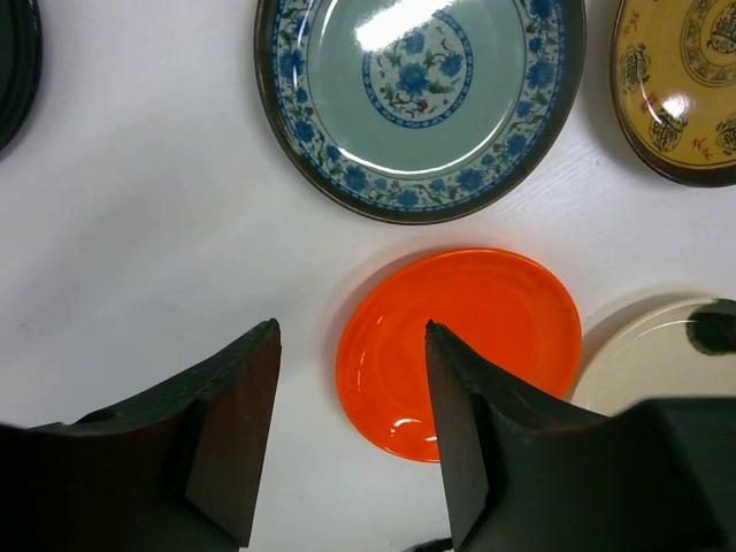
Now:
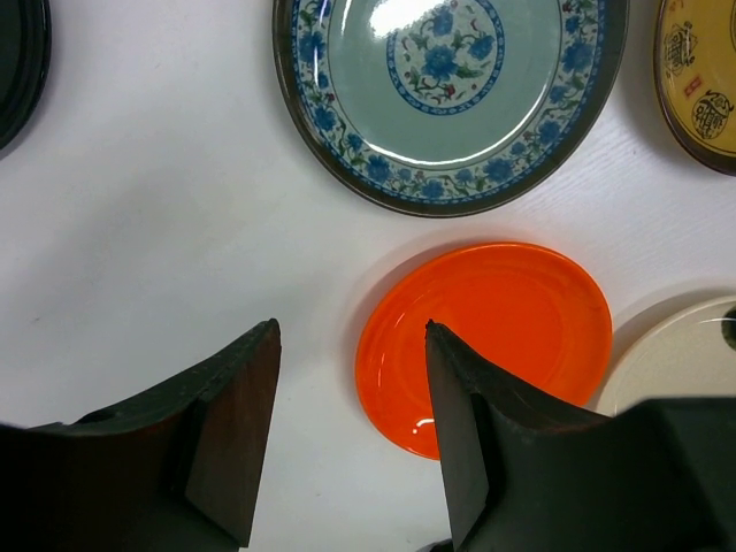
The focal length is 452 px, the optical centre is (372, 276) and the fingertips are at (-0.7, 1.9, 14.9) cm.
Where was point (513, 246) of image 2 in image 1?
[486, 252]
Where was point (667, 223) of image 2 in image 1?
[631, 230]
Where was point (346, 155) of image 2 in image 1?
[325, 166]
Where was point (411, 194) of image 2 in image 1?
[387, 203]
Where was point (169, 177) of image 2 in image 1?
[158, 186]
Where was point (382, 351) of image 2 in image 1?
[361, 353]
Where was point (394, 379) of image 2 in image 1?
[373, 380]
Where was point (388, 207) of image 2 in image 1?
[365, 215]
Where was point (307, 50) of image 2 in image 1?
[287, 66]
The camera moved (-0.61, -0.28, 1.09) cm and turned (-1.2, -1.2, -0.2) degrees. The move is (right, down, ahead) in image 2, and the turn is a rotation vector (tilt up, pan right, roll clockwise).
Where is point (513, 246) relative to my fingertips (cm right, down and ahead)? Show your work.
In image 1: (486, 252)
Lens distortion: small
Without the rotation = (486, 252) rotated by (1.2, 1.2, 0.2) degrees = (496, 243)
Parallax in x = 496 − 513 = -17 px
Pixels from centre = 496 − 372 = 124 px
Depth = (focal length × move right − pixels from centre × move ahead) / parallax = (452 × (-0.61) − 124 × 1.09) / (-17) = (-275.72 − 135.16) / (-17) = -410.88 / (-17) = 24.2 cm
Right of the camera = (x − centre x) × depth / focal length = (513 − 372) × 24.2 / 452 = 7.5 cm
Down from the camera = (y − centre y) × depth / focal length = (246 − 276) × 24.2 / 452 = -1.6 cm
From the fingertips = (right, down, depth) − fingertips = (7.5, -1.6, 24.2) − (-0.7, 1.9, 14.9) = (8.2, -3.5, 9.3) cm
Between the fingers? no
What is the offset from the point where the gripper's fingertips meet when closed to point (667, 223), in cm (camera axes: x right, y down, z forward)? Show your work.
In image 1: (631, 230)
Lens distortion: small
Without the rotation = (631, 230) rotated by (1.2, 1.2, 0.2) degrees = (645, 221)
Parallax in x = 645 − 667 = -22 px
Pixels from centre = 645 − 372 = 273 px
Depth = (focal length × move right − pixels from centre × move ahead) / parallax = (452 × (-0.61) − 273 × 1.09) / (-22) = (-275.72 − 297.57) / (-22) = -573.29 / (-22) = 26.1 cm
Right of the camera ≈ 17.3 cm
Down from the camera ≈ -3.1 cm
From the fingertips = (right, down, depth) − fingertips = (17.3, -3.1, 26.1) − (-0.7, 1.9, 14.9) = (18.0, -5.0, 11.2) cm
Between the fingers? no
